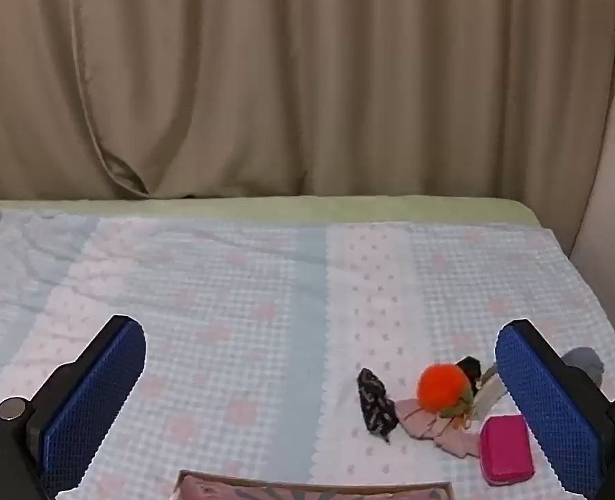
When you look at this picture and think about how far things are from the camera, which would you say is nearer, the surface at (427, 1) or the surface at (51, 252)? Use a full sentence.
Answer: Between the surface at (427, 1) and the surface at (51, 252), the one more in the foreground is the surface at (427, 1).
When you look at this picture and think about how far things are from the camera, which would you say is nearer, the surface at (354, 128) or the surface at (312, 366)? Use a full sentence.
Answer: Between the surface at (354, 128) and the surface at (312, 366), the one more in the foreground is the surface at (312, 366).
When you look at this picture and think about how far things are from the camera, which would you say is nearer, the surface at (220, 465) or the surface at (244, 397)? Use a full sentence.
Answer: Between the surface at (220, 465) and the surface at (244, 397), the one more in the foreground is the surface at (220, 465).
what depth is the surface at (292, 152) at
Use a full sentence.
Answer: Measured from the camera, the surface at (292, 152) is 96.9 centimeters away.
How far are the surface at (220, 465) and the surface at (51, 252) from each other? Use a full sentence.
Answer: Taking depth into account, the surface at (220, 465) and the surface at (51, 252) are 76.1 centimeters apart.
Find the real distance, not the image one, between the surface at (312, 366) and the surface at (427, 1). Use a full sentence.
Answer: The 3D distance between the surface at (312, 366) and the surface at (427, 1) comes to 75.3 centimeters.
